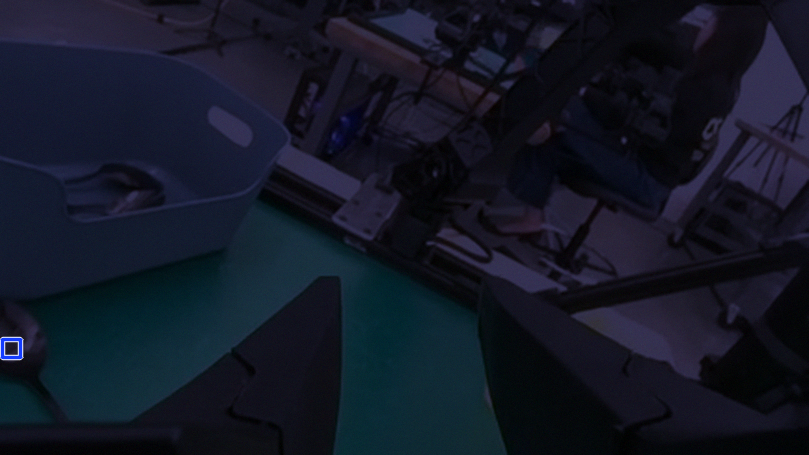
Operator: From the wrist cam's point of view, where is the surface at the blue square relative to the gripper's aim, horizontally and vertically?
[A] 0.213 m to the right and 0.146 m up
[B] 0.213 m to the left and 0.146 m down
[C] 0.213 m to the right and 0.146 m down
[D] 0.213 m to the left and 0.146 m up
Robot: [B] 0.213 m to the left and 0.146 m down
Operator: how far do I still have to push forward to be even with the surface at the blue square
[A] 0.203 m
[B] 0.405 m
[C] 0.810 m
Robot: [A] 0.203 m
